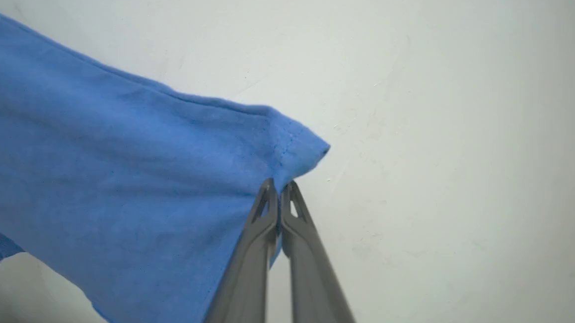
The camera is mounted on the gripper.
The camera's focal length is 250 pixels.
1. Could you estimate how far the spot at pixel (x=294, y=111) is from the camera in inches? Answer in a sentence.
Looking through the camera, the spot at pixel (x=294, y=111) is about 9.4 inches away.
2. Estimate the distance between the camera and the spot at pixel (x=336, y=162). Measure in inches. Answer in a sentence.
The picture puts the spot at pixel (x=336, y=162) at a depth of 9.8 inches.
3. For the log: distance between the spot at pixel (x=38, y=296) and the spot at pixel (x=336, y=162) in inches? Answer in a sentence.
The spot at pixel (x=38, y=296) and the spot at pixel (x=336, y=162) sit about 19.1 inches from each other.
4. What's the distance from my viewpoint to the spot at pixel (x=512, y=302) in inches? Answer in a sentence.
The spot at pixel (x=512, y=302) sits 10.5 inches from the camera.
